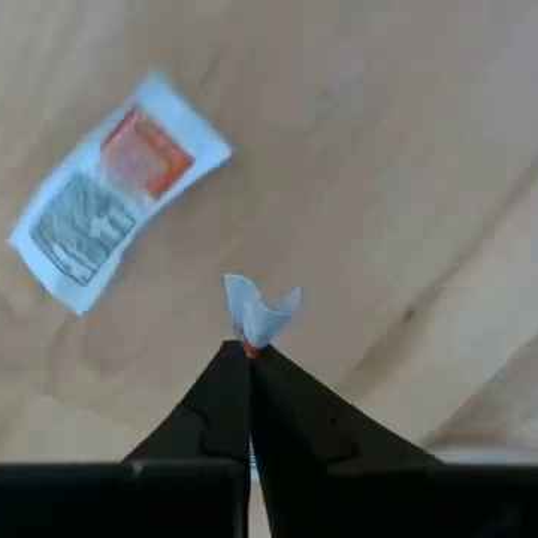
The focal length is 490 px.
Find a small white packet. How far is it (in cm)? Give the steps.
Location: (154, 148)
Edge pixels: (38, 277), (191, 109)
Size in the image = sqrt((191 - 38)^2 + (277 - 109)^2) = 227 px
Real size: about 6.2 cm
Depth = focal length * real size / size in the image = 490 * 6.2 / 227 = 13.4 cm
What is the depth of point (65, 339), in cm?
15.1
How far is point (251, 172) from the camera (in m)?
0.129
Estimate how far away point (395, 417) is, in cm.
17.4
